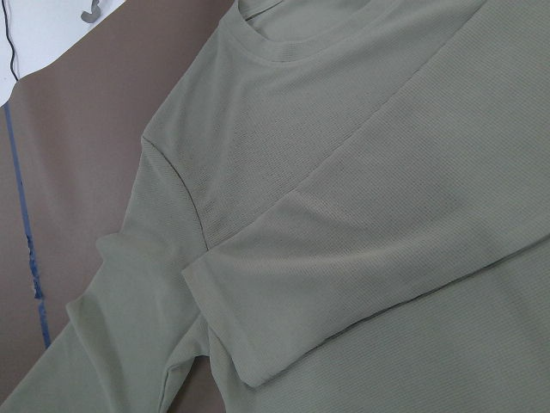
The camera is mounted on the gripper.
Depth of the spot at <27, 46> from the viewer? About 71.7 cm from the camera.
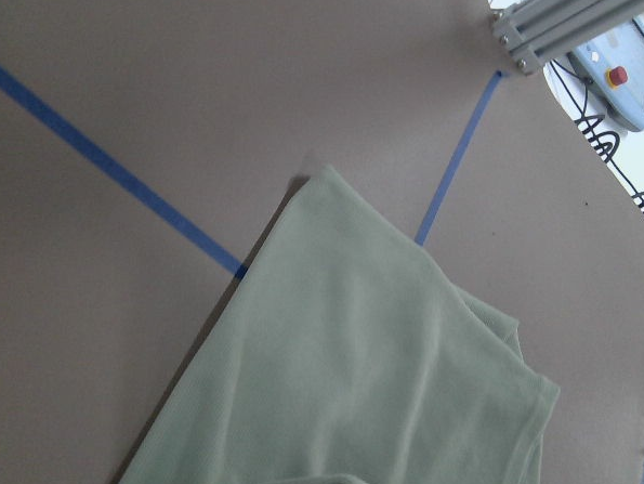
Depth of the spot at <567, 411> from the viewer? About 49.1 cm from the camera.
